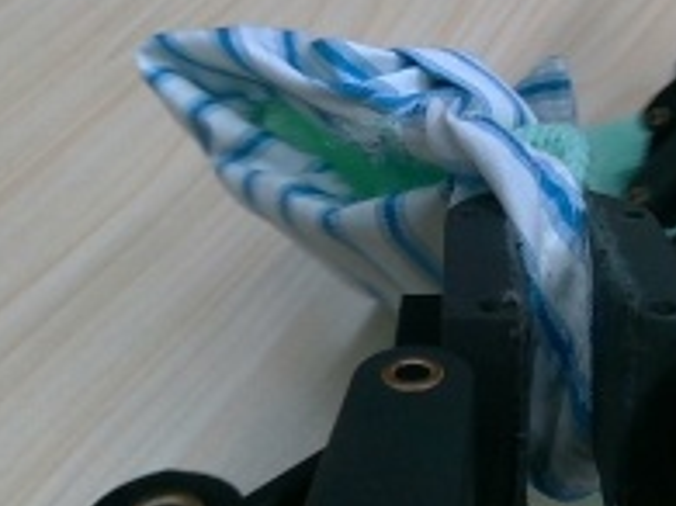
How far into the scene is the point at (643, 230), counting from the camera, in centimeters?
8.9
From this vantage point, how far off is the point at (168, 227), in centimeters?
26.3
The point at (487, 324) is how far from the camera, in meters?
0.075
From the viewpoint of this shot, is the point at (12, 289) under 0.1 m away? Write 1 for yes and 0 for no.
0
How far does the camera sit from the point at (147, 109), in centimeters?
29.2
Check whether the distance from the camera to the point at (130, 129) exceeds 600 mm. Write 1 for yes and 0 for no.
0
